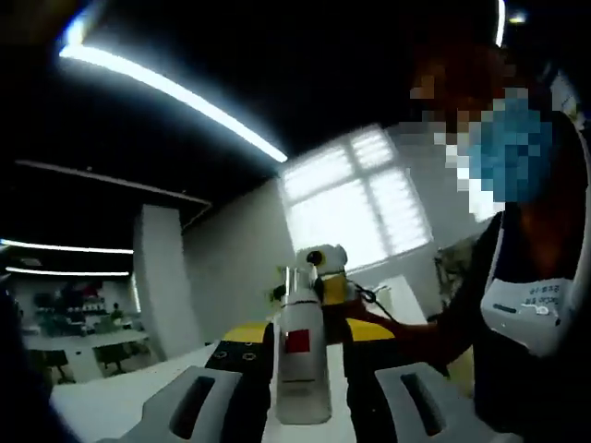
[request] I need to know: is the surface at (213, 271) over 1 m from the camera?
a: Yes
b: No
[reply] a
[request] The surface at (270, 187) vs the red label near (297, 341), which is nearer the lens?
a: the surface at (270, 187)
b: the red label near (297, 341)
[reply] b
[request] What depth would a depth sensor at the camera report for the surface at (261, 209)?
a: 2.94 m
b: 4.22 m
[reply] a
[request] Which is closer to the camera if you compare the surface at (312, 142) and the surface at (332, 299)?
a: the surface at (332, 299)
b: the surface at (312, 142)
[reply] a
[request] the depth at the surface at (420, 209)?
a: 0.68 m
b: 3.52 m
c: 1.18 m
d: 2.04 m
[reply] d
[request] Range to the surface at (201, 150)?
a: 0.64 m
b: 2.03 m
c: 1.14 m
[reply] b
